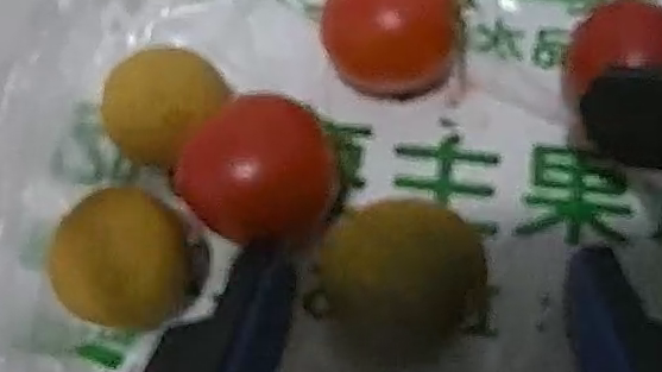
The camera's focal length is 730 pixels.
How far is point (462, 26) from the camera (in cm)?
16.4
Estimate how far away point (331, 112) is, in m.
0.151
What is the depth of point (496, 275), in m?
0.130
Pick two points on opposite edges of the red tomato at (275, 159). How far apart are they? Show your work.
Actual span ≈ 2.7 cm
Endpoints: (208, 227), (317, 118)
Span in the image = √((317 − 208)² + (227 − 118)²) = 154 px
